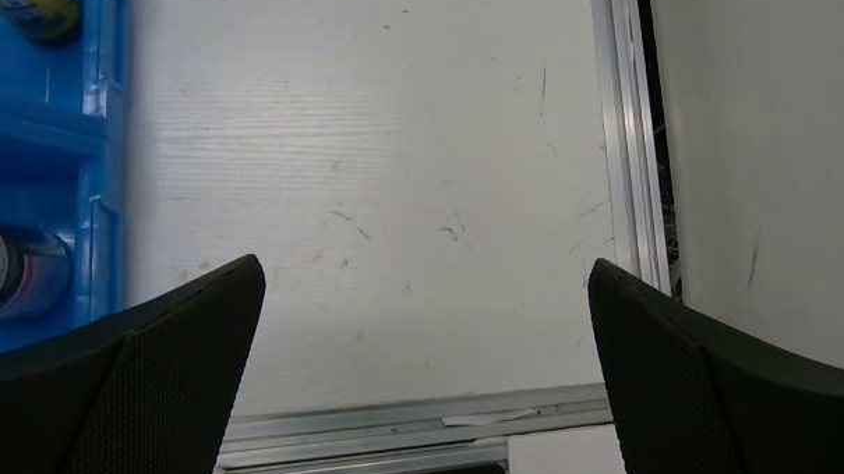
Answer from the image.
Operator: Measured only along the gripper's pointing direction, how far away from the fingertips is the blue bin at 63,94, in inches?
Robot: 8.6 in
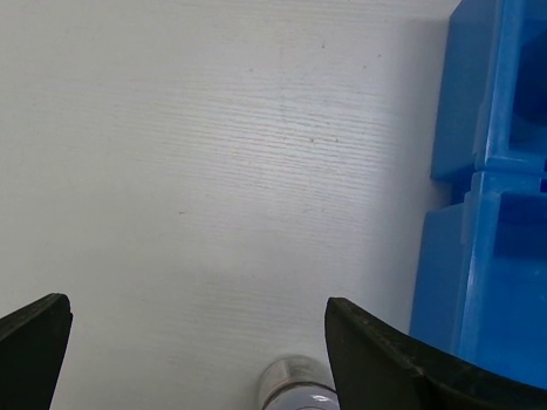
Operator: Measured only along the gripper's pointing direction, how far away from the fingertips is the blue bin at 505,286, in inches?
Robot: 4.7 in
